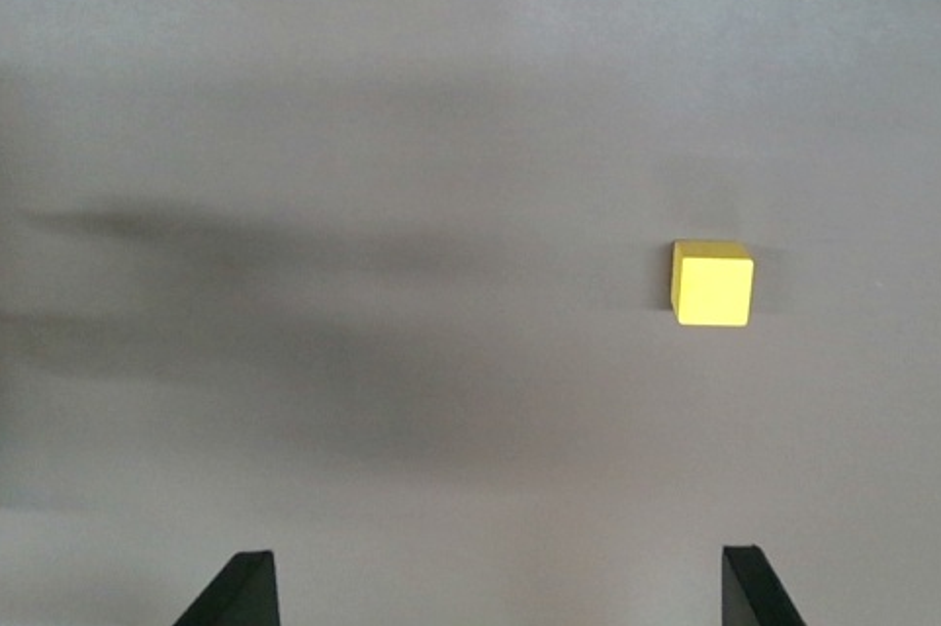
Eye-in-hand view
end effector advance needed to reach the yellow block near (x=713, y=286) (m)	0.370
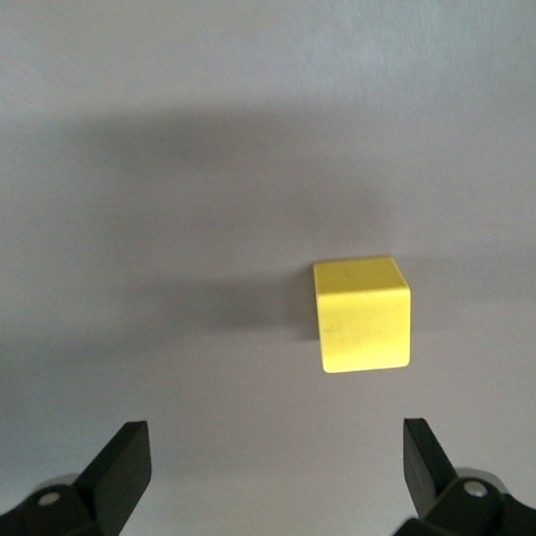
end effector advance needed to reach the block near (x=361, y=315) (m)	0.055
